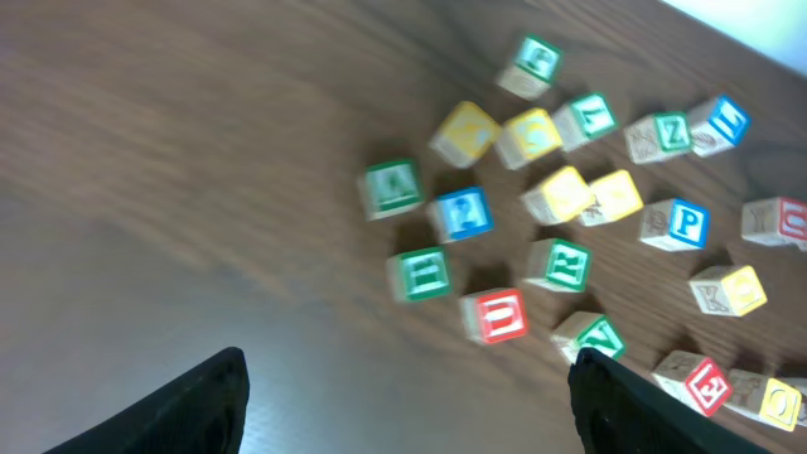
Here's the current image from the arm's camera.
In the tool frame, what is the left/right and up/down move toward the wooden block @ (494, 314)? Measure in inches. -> Right by 2.2 in, down by 3.6 in
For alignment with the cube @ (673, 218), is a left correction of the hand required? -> No
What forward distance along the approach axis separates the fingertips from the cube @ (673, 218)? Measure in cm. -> 19.6 cm
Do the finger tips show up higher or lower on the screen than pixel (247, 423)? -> Higher
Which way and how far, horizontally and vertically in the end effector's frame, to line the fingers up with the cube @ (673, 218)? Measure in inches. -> Right by 7.6 in, down by 2.0 in
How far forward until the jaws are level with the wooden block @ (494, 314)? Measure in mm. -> 139 mm
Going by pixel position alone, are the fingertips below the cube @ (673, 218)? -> Yes
